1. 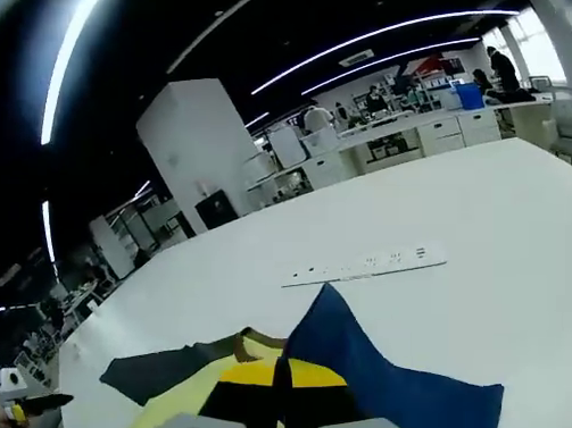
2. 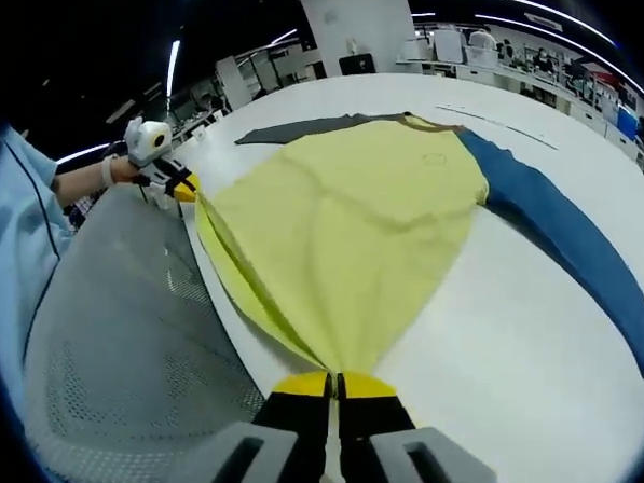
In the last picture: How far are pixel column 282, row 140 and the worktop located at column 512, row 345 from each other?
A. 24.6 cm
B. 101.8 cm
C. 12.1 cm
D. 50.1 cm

D.

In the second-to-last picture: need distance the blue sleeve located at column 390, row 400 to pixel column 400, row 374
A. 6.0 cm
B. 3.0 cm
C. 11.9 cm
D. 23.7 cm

B.

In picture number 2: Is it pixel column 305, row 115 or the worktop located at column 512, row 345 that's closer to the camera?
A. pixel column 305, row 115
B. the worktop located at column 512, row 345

B.

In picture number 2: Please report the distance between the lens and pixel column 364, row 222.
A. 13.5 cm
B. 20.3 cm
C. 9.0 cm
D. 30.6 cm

B.

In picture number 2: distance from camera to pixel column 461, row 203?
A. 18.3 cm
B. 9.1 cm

A.

